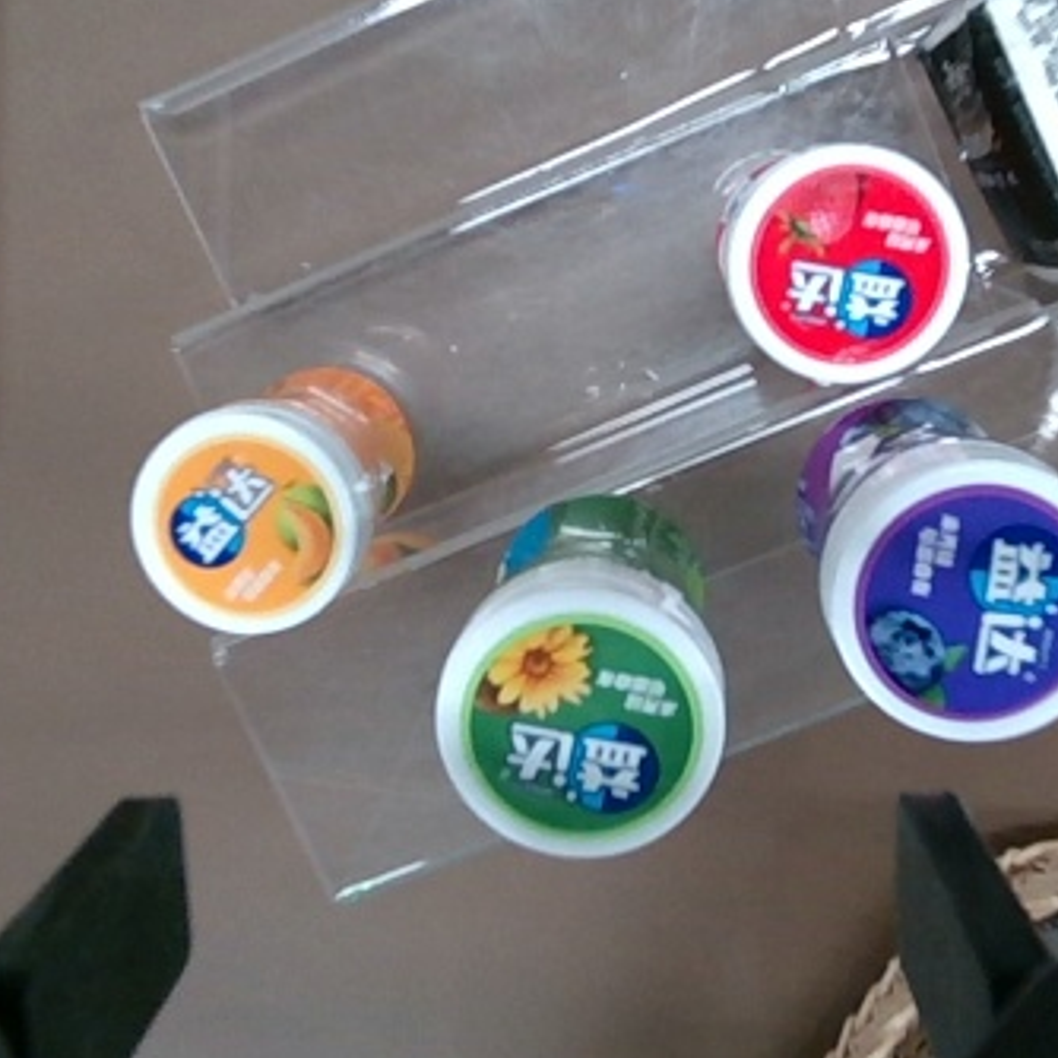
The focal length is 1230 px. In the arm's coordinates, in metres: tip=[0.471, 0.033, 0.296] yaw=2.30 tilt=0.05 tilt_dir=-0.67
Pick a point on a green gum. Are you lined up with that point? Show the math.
Green gum: pixel (581, 717)
Going straight down, the gripper lands at: (595, 622)
Error right in the picture ≈ -0.003 m
Error up in the picture ≈ -0.019 m
Picture right, in the arm's axes = (cos(yaw), sin(yaw)) = (cos(2.30), sin(2.30)) = (-0.666, 0.746)
Picture up, in the arm's axes = (-sin(yaw), cos(yaw)) = (-0.746, -0.666)
Move = error right × picture right + error up × picture up = -0.003 × (-0.666, 0.746) + (-0.019) × (-0.746, -0.666) = (0.016, 0.010) m
Target = tip + move = (0.471, 0.033) + (0.016, 0.010) = (0.487, 0.043) m
Distance to move = √(0.016² + 0.010²) = 0.019 m
Lined up (within 0.02 m)? 0.019 < 0.02, so yes
